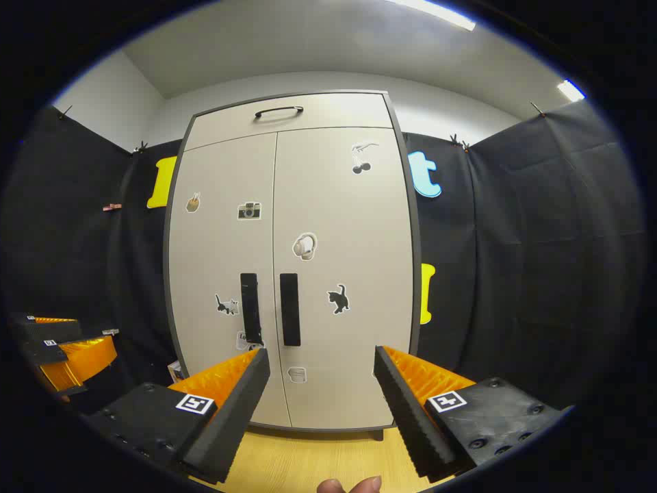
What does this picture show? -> It shows a pale two-door cabinet with a drawer on top and stickers on its front, seen between the black and orange jaws of a gripper.
How far does the spot at x=223, y=220 lie from the point of view of this shot in mm? -> Around 402 millimeters
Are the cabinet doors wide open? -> No, they are closed.
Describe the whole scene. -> A tall, light-coloured cabinet with dark handles stands on a light wooden floor, with stickers such as a black cat and a camera on its doors. Black curtains hang around it, with yellow and blue cut-out shapes on them. Gripper jaws with orange parts reach in from the bottom, and fingertips show at the lower edge.
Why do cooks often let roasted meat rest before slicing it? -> Resting helps the meat keep more of its juices when it is cut.
Tell me if the cabinet near x=291, y=260 is nearer to the camera than 300 millimeters. Return a boolean. -> False
how far the spot at x=431, y=272 from the cabinet near x=291, y=260
(Unit: mm) -> Around 609 millimeters
